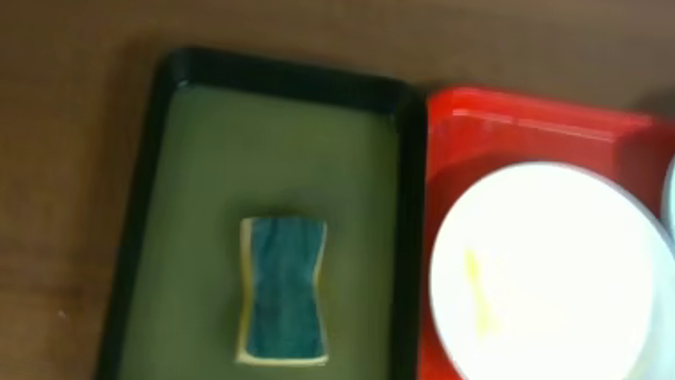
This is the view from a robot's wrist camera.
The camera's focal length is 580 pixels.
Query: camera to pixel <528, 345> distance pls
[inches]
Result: From where the picture was taken, pixel <528, 345> is about 15.8 inches away.
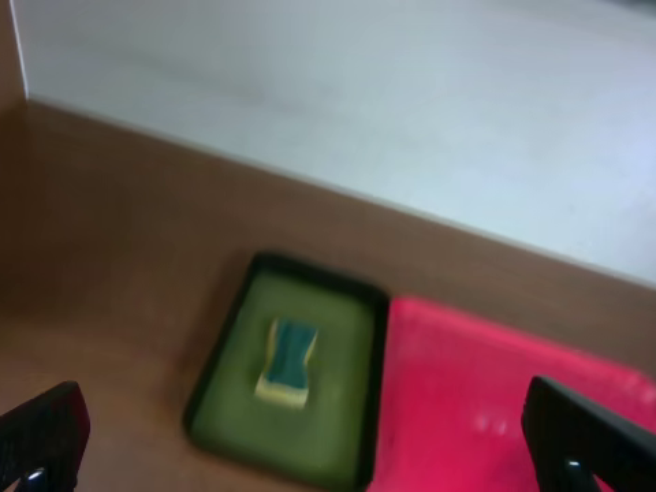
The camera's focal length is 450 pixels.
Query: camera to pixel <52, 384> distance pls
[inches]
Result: From where the picture was taken, pixel <52, 384> is about 16.7 inches away.
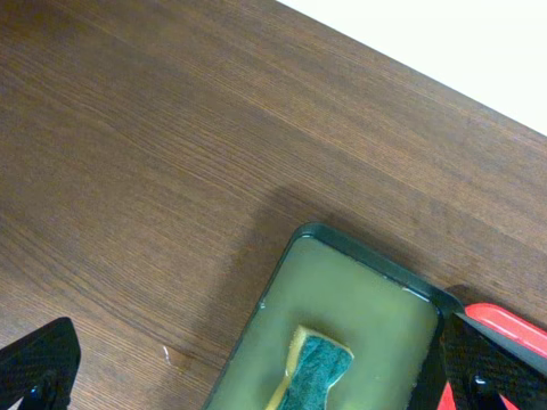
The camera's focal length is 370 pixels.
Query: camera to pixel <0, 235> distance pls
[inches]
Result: From where the picture was taken, pixel <0, 235> is about 13.9 inches away.
